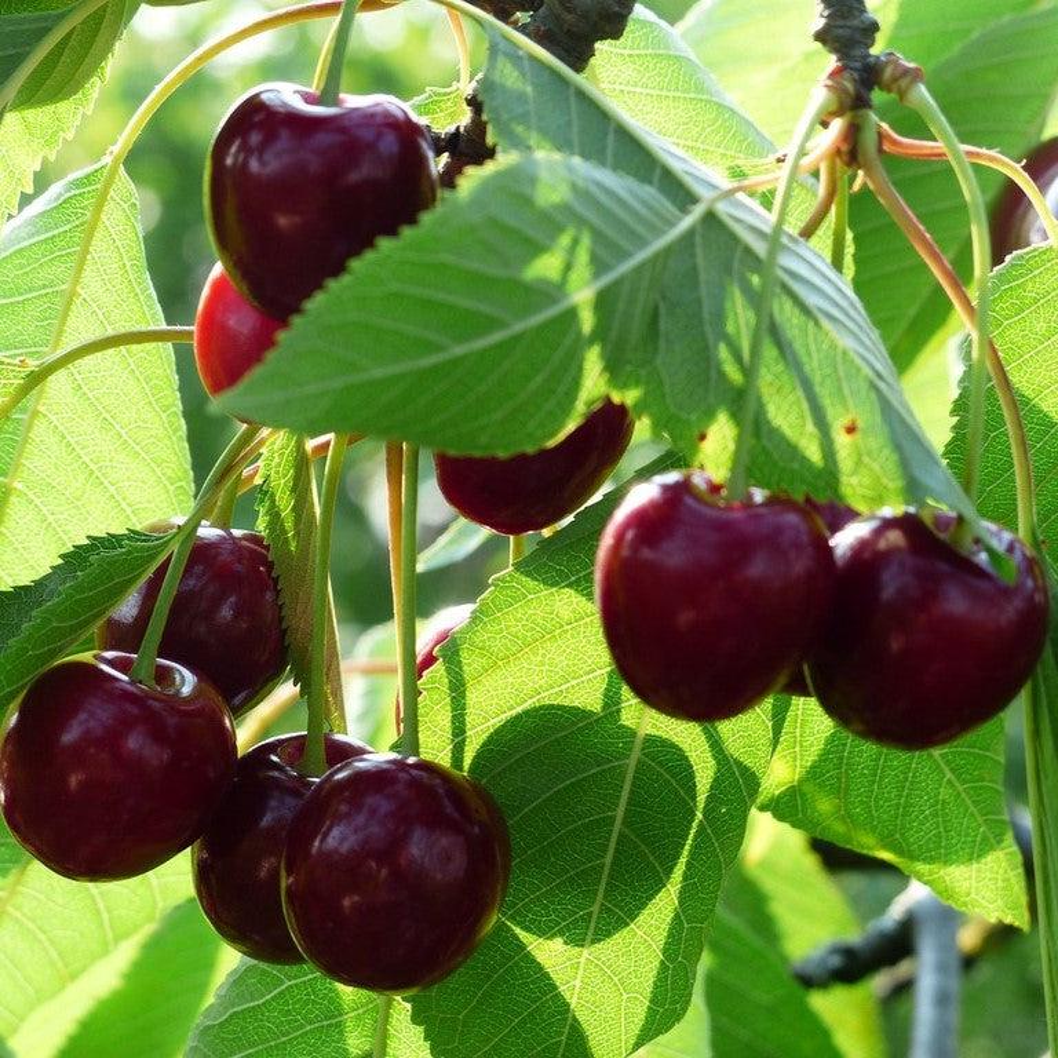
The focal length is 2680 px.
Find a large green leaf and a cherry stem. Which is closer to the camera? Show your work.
Large green leaf: at (597, 313), depth ~ 24.0 cm
Cherry stem: at (980, 285), depth ~ 26.6 cm
Comparison: 24.0 < 26.6
Closer: large green leaf
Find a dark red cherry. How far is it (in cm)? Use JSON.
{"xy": [708, 594], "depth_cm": 23.8}
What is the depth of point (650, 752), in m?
0.30
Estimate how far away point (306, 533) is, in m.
0.31
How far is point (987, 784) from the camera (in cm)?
32.7
